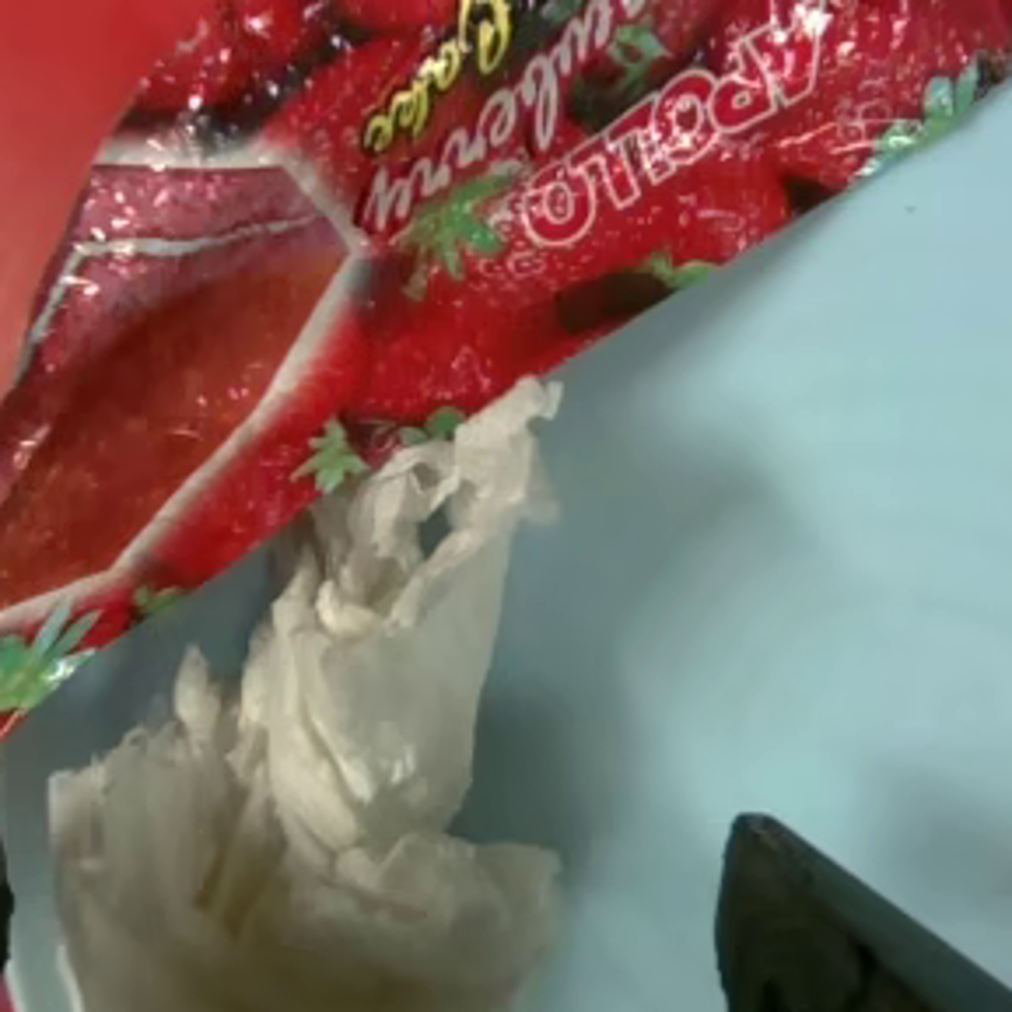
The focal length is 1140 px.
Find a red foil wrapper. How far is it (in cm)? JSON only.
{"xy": [600, 36], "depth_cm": 10.3}
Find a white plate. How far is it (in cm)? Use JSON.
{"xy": [1006, 583], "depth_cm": 11.2}
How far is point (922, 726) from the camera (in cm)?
11.4
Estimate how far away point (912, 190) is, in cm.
11.4
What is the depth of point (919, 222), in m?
0.114
